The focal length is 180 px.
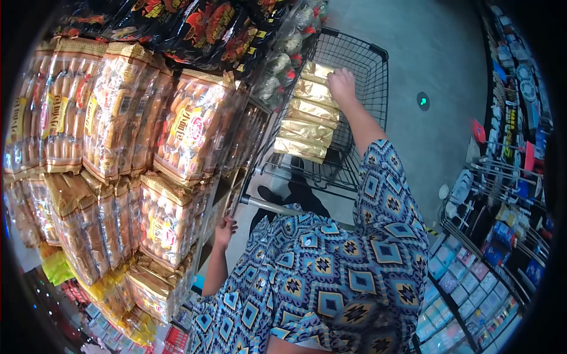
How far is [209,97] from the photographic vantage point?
0.444 meters

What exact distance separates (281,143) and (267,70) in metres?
0.380

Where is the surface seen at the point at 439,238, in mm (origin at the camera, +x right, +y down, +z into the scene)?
(1837, 717, 1404)

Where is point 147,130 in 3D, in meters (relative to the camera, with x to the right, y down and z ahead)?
(-0.383, -0.131, 0.405)

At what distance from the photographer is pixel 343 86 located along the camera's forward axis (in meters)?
0.460

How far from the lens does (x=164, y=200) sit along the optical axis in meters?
0.473

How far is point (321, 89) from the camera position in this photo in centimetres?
58.7

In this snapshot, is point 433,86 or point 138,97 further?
point 433,86

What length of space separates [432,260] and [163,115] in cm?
250.4

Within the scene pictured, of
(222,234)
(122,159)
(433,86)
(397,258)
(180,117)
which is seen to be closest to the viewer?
(397,258)

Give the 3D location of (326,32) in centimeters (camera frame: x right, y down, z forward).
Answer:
(18.5, -59.8, 55.6)

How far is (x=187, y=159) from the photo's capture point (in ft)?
1.620

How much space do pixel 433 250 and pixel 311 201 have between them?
6.270 ft

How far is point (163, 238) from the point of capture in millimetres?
501

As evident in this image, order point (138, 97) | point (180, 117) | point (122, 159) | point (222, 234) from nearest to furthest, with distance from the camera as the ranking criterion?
point (138, 97)
point (122, 159)
point (180, 117)
point (222, 234)

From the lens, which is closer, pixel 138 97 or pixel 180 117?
pixel 138 97

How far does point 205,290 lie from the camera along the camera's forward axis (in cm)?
42.3

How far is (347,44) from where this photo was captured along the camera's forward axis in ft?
2.000

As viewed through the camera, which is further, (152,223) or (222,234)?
(222,234)

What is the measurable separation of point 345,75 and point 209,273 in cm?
74.3

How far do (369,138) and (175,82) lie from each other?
23.27 inches

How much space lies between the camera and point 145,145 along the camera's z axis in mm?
427

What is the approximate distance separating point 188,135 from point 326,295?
500 millimetres
